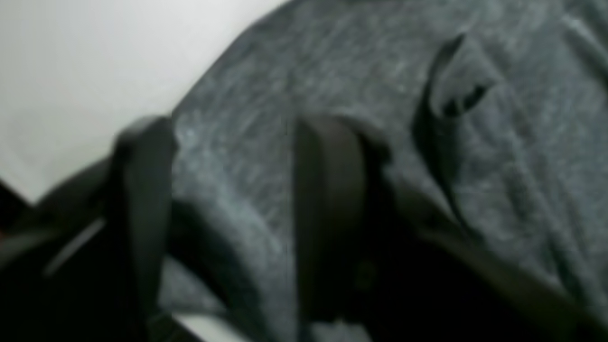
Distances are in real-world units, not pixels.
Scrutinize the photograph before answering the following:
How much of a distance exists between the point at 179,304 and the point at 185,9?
0.114m

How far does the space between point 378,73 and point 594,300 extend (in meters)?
0.218

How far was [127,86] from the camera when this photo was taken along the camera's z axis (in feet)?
0.560

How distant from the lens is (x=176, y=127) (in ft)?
0.594

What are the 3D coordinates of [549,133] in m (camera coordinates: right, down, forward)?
(0.138, -0.021, 0.301)

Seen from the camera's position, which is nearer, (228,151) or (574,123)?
(228,151)

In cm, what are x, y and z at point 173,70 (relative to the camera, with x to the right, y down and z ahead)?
(-4.9, -3.7, 17.9)

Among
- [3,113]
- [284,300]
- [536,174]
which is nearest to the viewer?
[3,113]

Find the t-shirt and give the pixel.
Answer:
(556,118)

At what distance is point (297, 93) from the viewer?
0.691 feet

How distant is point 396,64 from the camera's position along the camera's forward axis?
238 mm

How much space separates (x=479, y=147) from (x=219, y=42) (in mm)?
145

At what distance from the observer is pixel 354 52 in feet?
0.737

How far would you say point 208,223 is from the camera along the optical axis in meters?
0.191

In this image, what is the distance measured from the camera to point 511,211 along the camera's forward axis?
283mm

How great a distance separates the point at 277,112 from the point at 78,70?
81 millimetres

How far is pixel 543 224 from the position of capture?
11.75 inches
